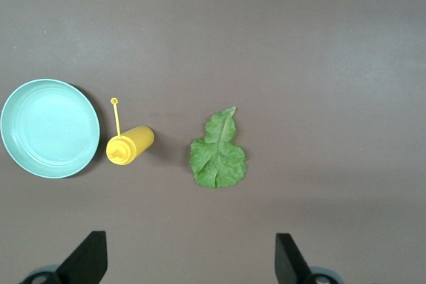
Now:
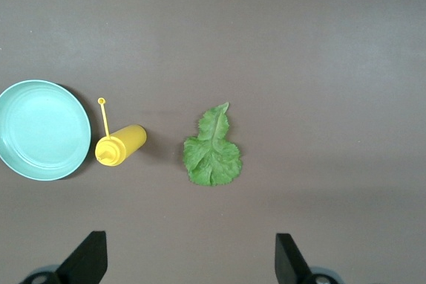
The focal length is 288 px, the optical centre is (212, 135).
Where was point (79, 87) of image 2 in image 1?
[89, 87]
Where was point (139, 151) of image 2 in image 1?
[147, 151]
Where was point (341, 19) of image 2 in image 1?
[346, 30]
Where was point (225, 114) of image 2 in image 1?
[232, 118]
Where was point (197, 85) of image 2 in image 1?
[205, 89]
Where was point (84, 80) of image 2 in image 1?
[95, 81]
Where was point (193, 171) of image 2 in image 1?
[198, 173]
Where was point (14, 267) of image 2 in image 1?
[17, 263]
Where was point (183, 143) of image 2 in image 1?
[190, 145]
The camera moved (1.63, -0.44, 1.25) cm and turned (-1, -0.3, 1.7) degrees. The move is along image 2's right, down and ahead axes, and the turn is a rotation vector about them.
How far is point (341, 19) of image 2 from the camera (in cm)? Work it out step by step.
Match in image 1: (346, 30)
Lens distortion: small
With the camera's turn undone = (346, 30) rotated by (1, 0.3, -1.7) degrees = (345, 20)
Shift in x = 345 - 341 = 4 px, too small to triangulate
Depth ~ 53.6 cm
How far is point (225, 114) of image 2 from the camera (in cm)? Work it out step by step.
Match in image 1: (232, 118)
Lens distortion: small
With the camera's turn undone = (232, 118) rotated by (1, 0.3, -1.7) degrees = (233, 112)
Shift in x = 233 - 225 = 8 px, too small to triangulate
Depth ~ 56.8 cm
